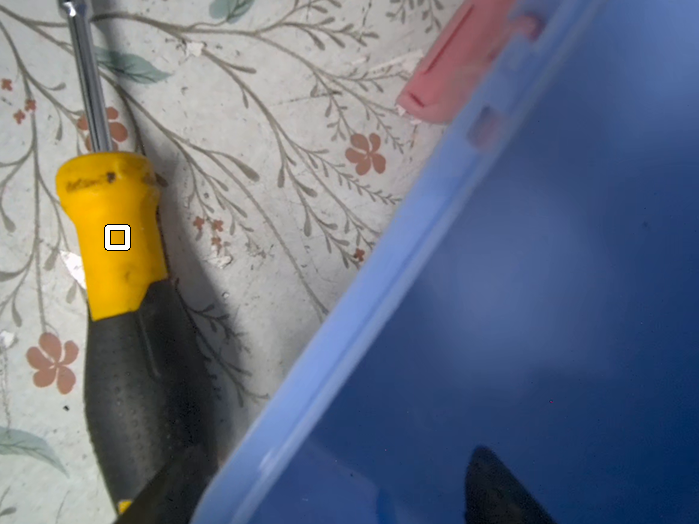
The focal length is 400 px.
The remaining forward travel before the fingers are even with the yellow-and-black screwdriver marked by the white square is 1.5 inches.
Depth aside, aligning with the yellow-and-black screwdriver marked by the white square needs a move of 2.3 inches left and 1.5 inches up.
